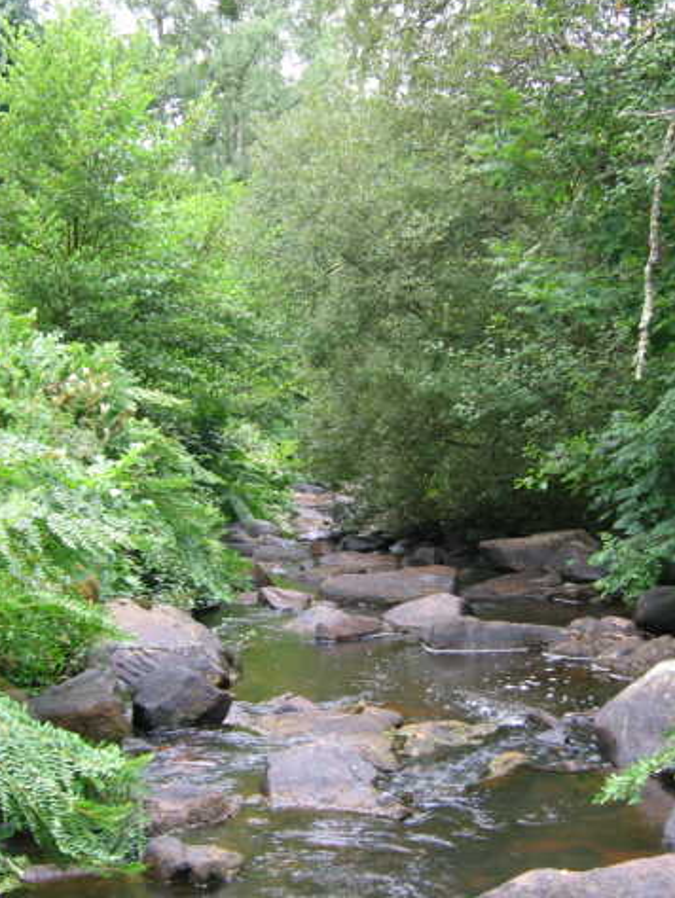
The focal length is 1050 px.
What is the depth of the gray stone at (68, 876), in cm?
418.4
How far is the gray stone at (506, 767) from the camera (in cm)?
650.8
